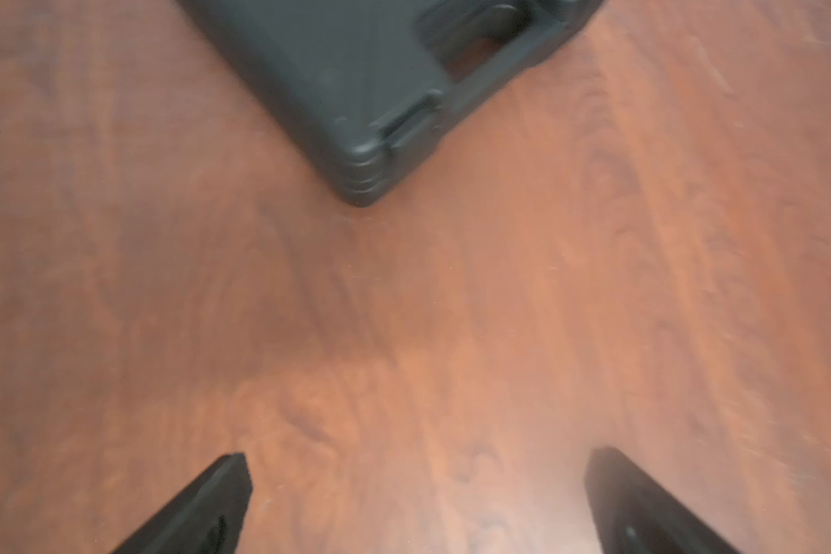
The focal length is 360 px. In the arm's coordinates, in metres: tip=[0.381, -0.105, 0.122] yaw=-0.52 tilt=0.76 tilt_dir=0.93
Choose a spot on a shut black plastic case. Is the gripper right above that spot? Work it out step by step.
Shut black plastic case: at (388, 35)
Spot straight below the gripper: (400, 407)
Error right in the image: about -0.014 m
Error up in the image: about 0.169 m
Image right, in the arm's axes = (cos(yaw), sin(yaw)) = (cos(-0.52), sin(-0.52)) = (0.868, -0.497)
Image up, in the arm's axes = (-sin(yaw), cos(yaw)) = (0.497, 0.868)
Move = error right * image right + error up * image up = -0.014 * (0.868, -0.497) + 0.169 * (0.497, 0.868) = (0.072, 0.154) m
New position = tip + move = (0.381, -0.105) + (0.072, 0.154) = (0.453, 0.049) m
Length of the move = sqrt(0.072^2 + 0.154^2) = 0.170 m
Lined up (within 0.02 m)? 0.170 >= 0.02, so no
